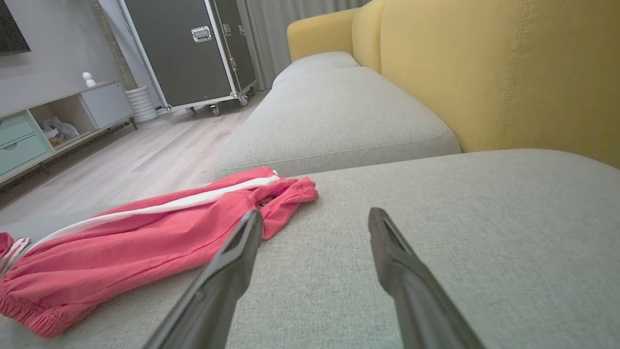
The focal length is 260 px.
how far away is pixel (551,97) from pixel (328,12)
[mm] approximately 3133 mm
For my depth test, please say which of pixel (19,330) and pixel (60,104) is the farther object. pixel (60,104)
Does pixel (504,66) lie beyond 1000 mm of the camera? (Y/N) N
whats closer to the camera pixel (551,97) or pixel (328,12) pixel (551,97)
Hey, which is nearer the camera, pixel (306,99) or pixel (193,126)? pixel (306,99)
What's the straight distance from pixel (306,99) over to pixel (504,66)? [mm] approximately 534 mm
